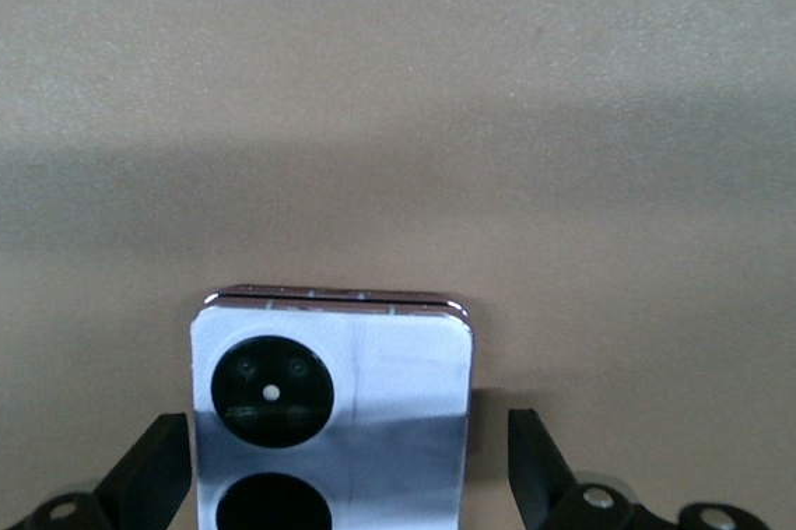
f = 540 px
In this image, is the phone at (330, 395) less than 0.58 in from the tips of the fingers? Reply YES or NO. NO
